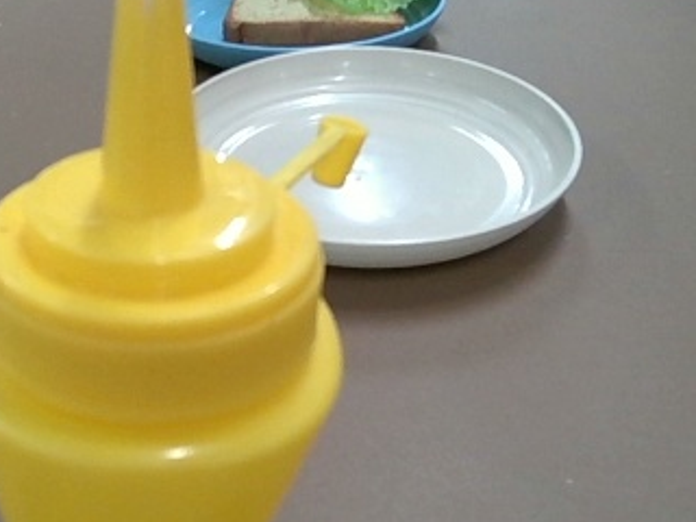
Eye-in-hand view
The spot at (309, 9) lies at roughly 55 centimeters from the camera.
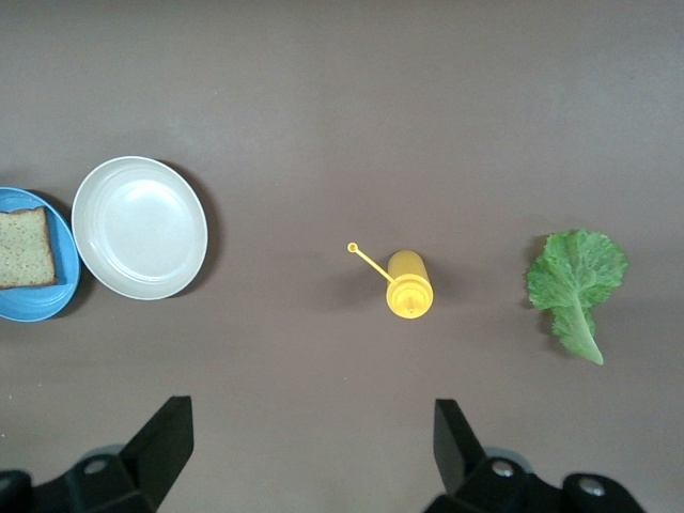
The spot at (409, 392) lies at roughly 59 centimeters from the camera.
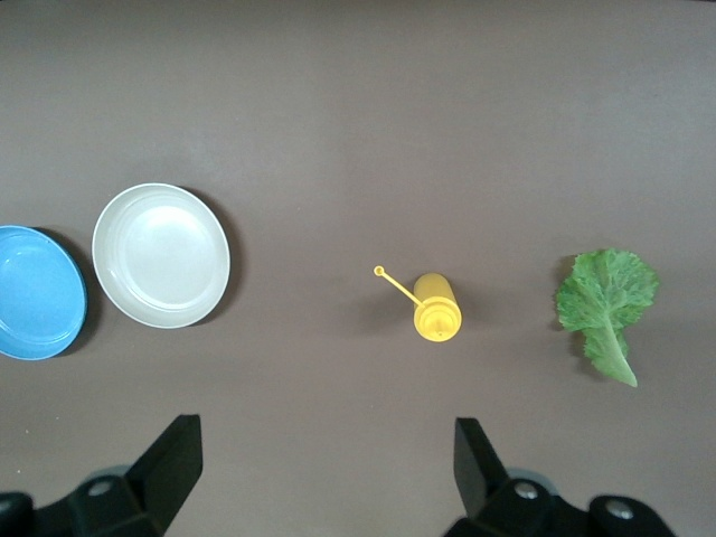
The spot at (282, 184) lies at roughly 57 centimeters from the camera.
